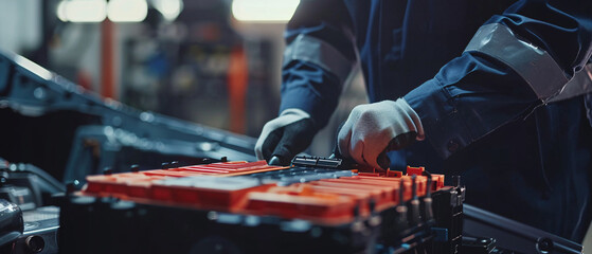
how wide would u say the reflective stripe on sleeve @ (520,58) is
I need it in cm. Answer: Around 4.5 centimeters across.
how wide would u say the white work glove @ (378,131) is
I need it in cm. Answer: Around 12.3 centimeters across.
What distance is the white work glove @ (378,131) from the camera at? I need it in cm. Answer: Its depth is about 113.1 centimeters.
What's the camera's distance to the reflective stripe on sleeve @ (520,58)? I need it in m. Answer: Depth: 1.156 meters.
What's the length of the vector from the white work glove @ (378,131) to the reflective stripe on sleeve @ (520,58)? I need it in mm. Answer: It's about 232 millimeters.
